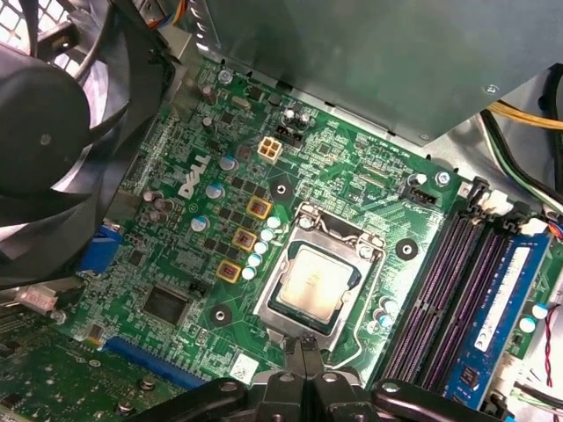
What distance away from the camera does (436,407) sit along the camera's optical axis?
92 millimetres

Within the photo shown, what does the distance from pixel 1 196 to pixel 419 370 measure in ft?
0.64

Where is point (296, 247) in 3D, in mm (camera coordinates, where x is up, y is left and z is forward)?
(-17, -8, 184)

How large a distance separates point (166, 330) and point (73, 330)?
0.165 ft

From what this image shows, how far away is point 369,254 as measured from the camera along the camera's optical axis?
0.19m

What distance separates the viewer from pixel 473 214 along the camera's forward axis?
0.18m

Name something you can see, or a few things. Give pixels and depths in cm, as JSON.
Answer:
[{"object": "square silvery cpu", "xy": [314, 283], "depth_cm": 18.1}, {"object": "silver-framed socket", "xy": [330, 230], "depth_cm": 18.5}]

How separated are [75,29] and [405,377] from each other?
21.4 cm

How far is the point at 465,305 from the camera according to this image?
0.18 m

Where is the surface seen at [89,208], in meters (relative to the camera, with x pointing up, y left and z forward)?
(0.003, 0.076, 0.136)

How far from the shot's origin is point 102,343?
0.18m

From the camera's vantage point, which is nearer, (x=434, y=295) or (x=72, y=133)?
(x=72, y=133)

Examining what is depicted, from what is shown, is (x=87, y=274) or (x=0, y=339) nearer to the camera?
(x=0, y=339)

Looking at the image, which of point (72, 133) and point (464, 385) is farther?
point (464, 385)

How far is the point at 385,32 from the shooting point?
0.12m

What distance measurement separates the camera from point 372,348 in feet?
0.61

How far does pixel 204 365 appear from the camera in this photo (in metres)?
0.19
